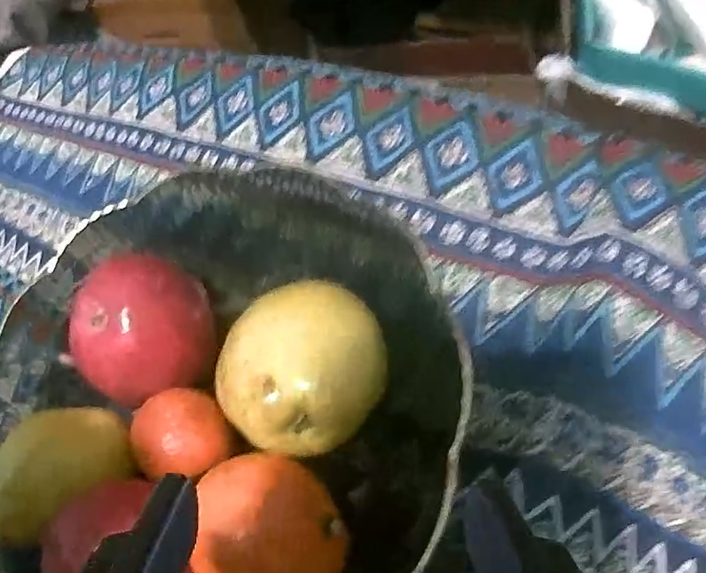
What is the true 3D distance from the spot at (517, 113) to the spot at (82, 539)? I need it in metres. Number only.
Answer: 0.287
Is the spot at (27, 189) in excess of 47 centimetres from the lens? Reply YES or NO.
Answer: NO
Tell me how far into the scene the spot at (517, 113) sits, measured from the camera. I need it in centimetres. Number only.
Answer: 28.0
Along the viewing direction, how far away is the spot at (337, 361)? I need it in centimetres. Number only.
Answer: 18.6
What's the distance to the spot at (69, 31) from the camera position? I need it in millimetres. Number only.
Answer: 776
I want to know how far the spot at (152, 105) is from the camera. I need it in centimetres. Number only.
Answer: 35.6
